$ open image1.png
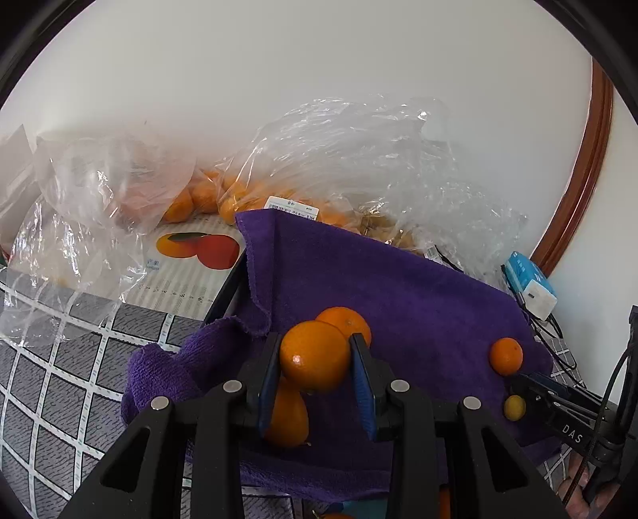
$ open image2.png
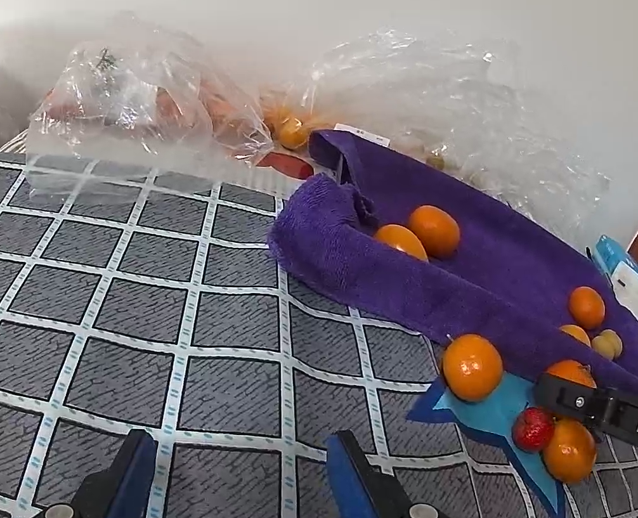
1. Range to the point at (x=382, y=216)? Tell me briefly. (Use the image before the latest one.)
About 28.9 centimetres.
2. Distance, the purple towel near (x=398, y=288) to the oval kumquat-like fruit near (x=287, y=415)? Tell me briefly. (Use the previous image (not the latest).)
About 17.9 centimetres, straight-line.
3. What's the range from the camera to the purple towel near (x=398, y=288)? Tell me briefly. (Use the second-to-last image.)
About 24.0 centimetres.
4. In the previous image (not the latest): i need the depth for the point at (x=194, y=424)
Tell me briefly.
6.3 centimetres, roughly.
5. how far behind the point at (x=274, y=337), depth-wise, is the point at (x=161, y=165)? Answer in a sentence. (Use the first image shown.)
It's 9.2 centimetres farther away.
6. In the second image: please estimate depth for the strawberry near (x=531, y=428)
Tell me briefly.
Estimated at 16.4 centimetres.
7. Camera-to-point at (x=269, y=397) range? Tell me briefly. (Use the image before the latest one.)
8.1 centimetres from the camera.
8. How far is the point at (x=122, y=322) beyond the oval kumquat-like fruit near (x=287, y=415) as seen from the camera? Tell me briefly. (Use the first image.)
By about 2.4 centimetres.
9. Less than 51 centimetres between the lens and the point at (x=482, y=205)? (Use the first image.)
Yes.
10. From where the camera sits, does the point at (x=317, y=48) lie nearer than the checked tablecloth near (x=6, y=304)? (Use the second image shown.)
No.
